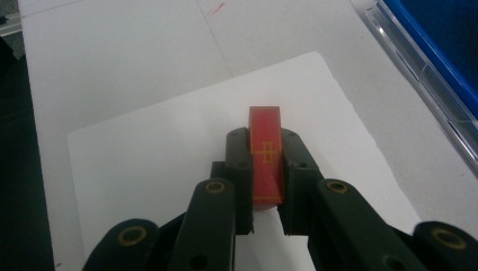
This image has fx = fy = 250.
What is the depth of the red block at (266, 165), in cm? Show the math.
Actual span ≈ 3.8 cm
Edge pixels: (264, 106), (268, 207)
Span in pixels = sqrt((268 - 264)^2 + (207 - 106)^2) = 101 px
Depth = focal length * actual span / span in pixels = 250 * 3.8 / 101 = 9.4 cm
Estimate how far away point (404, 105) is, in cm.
13.3
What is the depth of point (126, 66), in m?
0.142
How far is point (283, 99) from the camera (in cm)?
13.4
